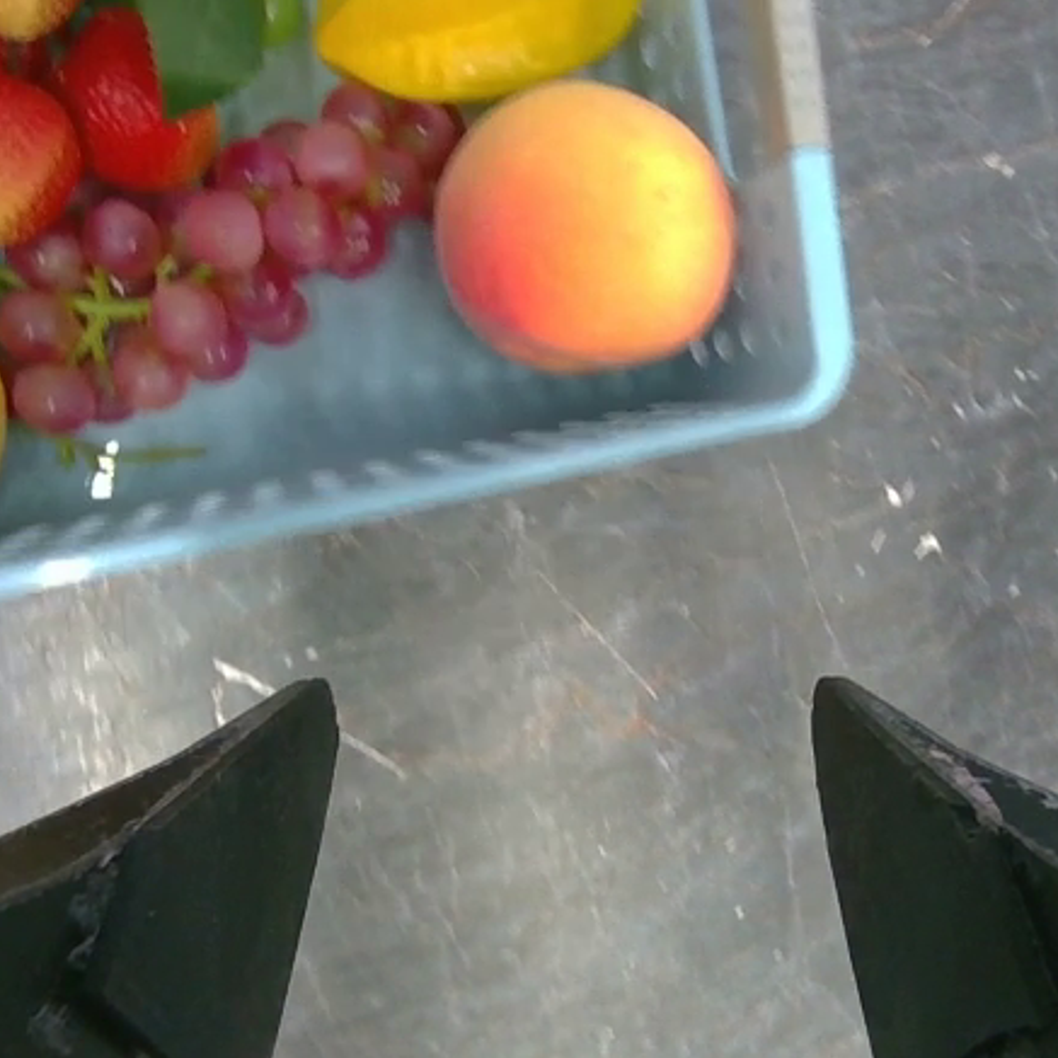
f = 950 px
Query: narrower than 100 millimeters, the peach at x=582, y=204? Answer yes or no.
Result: Yes.
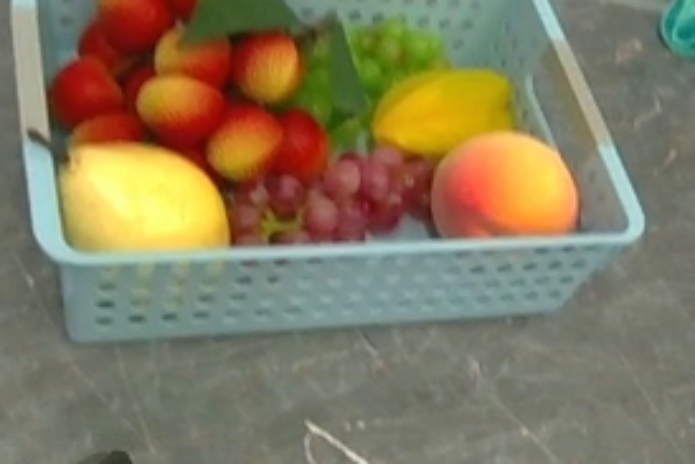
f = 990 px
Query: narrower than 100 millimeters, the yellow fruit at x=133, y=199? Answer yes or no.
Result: Yes.
